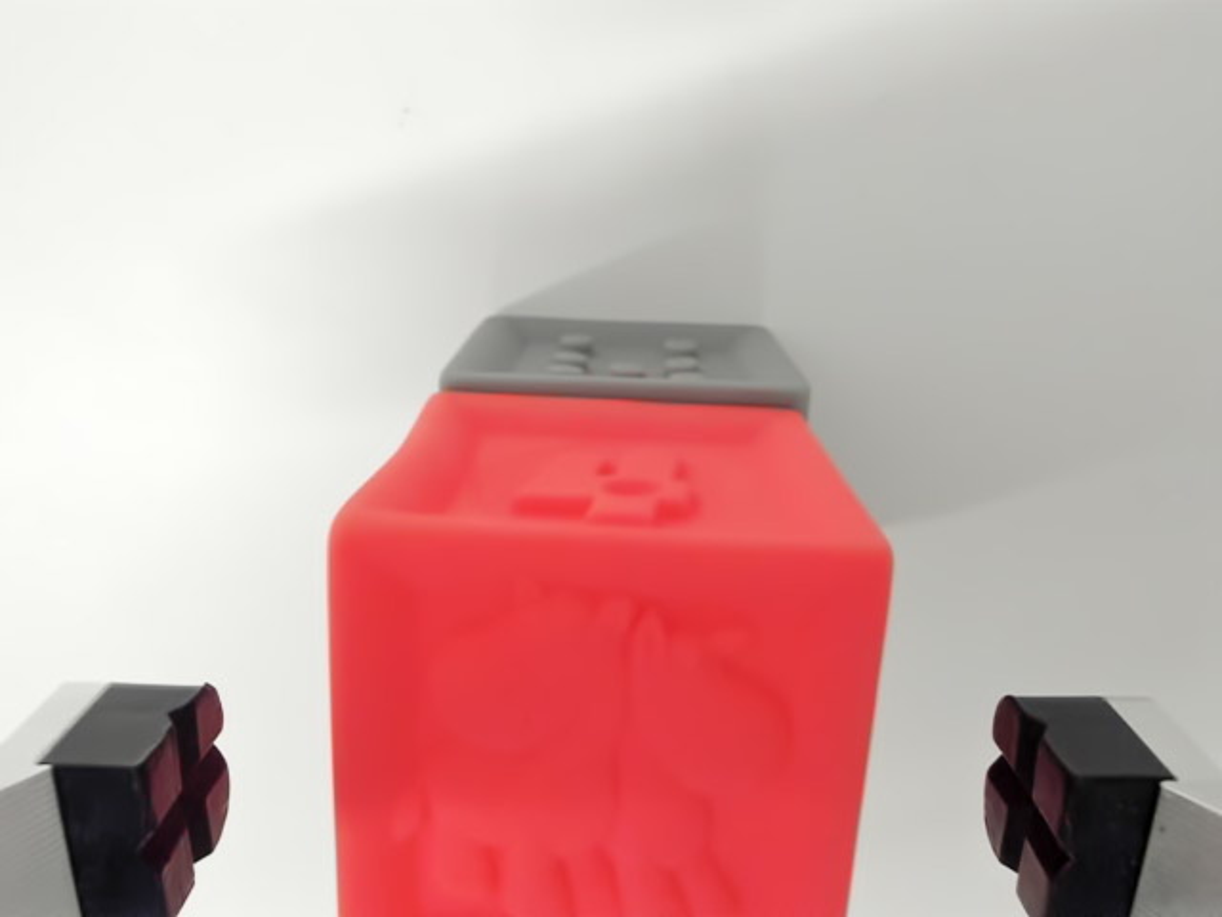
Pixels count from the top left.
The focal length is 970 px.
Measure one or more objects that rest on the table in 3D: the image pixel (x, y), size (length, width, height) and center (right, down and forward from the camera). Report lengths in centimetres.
gray block: [505, 354], [5.4, 0.5, 5.2], [0.2, -1.8, 16.8] cm

